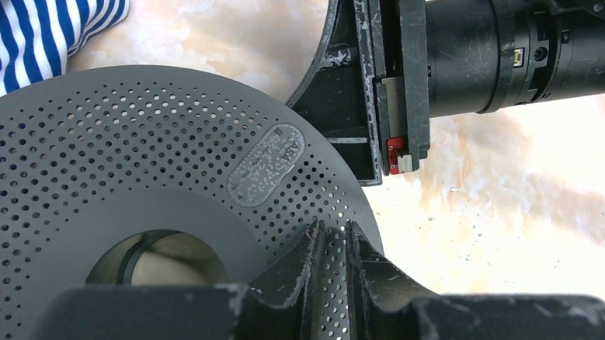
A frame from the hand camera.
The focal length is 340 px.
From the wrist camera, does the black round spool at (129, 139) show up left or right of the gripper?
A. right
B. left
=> B.
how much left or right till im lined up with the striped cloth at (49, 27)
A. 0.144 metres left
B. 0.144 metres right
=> A.
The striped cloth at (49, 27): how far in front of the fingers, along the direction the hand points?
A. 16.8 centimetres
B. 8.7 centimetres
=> B.
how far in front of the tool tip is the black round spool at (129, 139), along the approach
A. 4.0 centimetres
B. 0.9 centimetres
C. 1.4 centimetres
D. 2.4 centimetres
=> D.
